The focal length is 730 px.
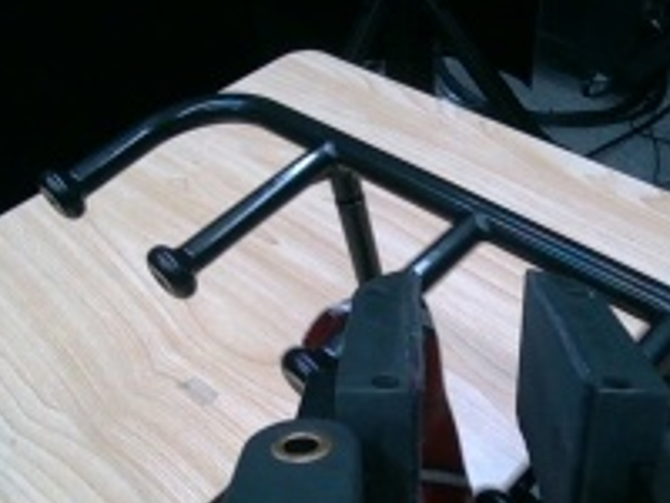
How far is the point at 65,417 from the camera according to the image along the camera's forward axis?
37.7 cm

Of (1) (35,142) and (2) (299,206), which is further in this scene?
(1) (35,142)

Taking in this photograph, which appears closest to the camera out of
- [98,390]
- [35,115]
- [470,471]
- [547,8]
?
[470,471]

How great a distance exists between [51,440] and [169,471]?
2.67 inches

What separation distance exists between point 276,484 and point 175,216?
17.05 inches

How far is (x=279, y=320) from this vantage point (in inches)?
15.79

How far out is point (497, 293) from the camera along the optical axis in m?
0.39

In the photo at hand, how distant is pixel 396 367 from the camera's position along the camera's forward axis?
0.08 m

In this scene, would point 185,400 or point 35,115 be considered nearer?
point 185,400

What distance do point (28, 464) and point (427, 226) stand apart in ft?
0.81

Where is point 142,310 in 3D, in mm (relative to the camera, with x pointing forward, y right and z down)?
(426, -108, 34)

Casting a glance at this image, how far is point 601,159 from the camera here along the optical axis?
1473 mm

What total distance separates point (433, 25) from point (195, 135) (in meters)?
1.02

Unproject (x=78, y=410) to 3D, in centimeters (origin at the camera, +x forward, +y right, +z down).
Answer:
(37.9, -12.9, 8.1)

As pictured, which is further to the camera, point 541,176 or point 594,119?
point 594,119

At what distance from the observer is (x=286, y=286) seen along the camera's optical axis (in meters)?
0.42

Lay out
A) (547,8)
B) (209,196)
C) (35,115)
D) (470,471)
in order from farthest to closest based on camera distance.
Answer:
(547,8), (35,115), (209,196), (470,471)

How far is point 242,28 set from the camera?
4.028 ft

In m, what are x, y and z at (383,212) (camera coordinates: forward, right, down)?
(0.455, 0.031, -0.023)

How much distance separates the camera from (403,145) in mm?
502

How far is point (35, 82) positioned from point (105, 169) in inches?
33.32

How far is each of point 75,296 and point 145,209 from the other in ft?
0.26

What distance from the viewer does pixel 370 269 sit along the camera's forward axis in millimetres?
202
